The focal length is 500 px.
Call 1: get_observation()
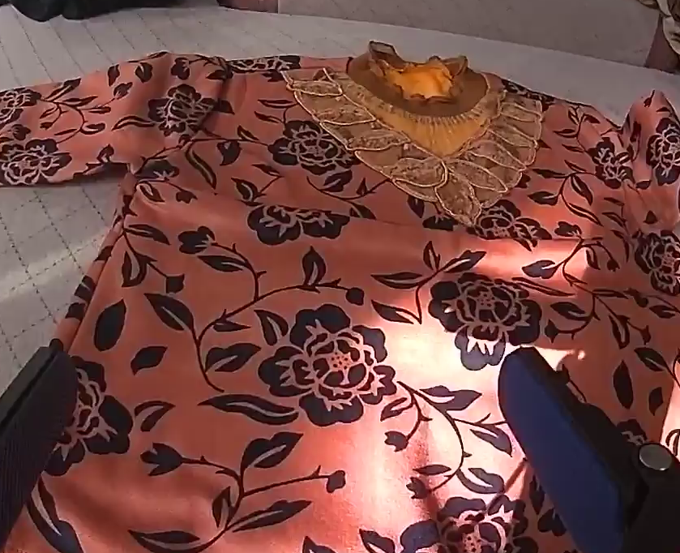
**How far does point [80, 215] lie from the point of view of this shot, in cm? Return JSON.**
{"answer_cm": 33.0}

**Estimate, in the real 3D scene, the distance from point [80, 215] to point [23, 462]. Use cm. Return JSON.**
{"answer_cm": 29.7}

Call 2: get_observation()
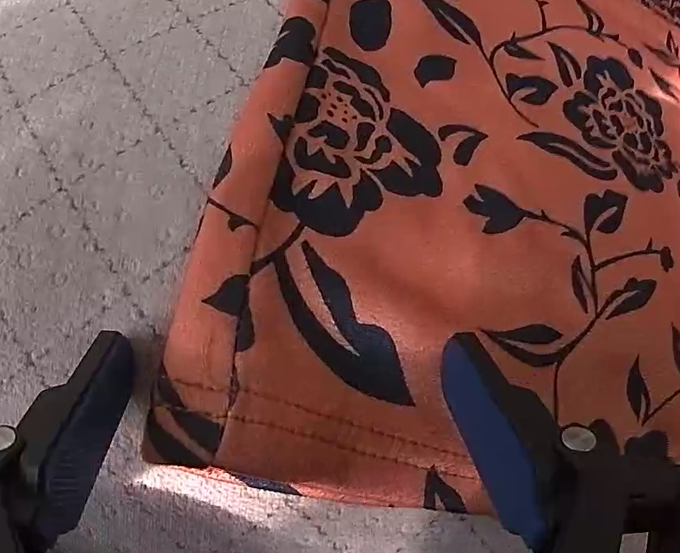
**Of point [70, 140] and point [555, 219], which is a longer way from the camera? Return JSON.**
{"answer": "point [555, 219]"}

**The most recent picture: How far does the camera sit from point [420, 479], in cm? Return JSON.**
{"answer_cm": 12.4}

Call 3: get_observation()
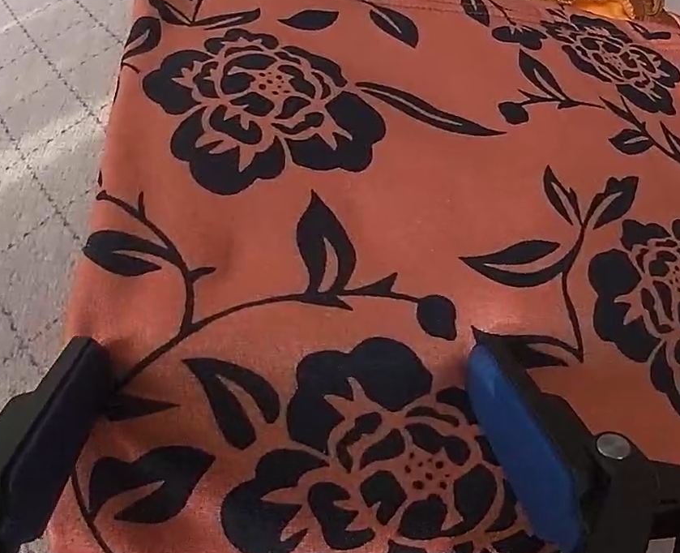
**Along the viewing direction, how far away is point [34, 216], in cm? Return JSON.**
{"answer_cm": 14.9}

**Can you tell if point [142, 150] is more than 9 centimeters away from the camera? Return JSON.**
{"answer": true}

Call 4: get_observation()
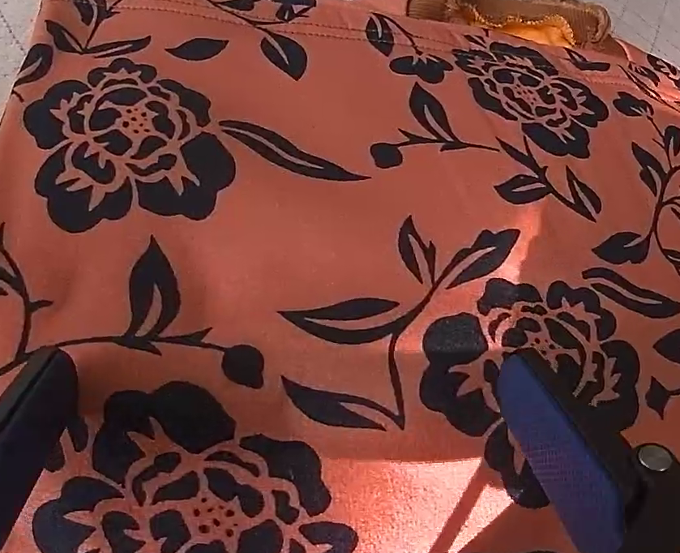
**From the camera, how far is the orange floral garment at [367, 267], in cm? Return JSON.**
{"answer_cm": 14.8}

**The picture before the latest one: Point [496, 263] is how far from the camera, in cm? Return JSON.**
{"answer_cm": 13.4}

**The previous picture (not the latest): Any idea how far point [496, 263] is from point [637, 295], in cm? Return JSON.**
{"answer_cm": 4.8}

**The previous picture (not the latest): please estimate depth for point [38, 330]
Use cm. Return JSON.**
{"answer_cm": 13.0}

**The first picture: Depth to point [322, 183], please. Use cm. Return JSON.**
{"answer_cm": 36.6}

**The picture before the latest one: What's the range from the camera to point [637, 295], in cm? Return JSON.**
{"answer_cm": 13.2}

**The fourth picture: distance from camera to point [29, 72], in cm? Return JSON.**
{"answer_cm": 15.5}

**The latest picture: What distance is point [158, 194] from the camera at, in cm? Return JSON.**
{"answer_cm": 14.5}

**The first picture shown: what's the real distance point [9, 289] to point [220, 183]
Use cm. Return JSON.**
{"answer_cm": 16.9}

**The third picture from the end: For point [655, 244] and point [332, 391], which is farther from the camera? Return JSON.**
{"answer": "point [655, 244]"}

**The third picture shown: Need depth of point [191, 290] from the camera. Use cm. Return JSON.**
{"answer_cm": 11.9}

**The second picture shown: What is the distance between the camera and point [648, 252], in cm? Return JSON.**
{"answer_cm": 17.8}

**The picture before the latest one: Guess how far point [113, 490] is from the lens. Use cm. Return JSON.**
{"answer_cm": 9.5}

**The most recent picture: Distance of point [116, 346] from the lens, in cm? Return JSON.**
{"answer_cm": 12.1}

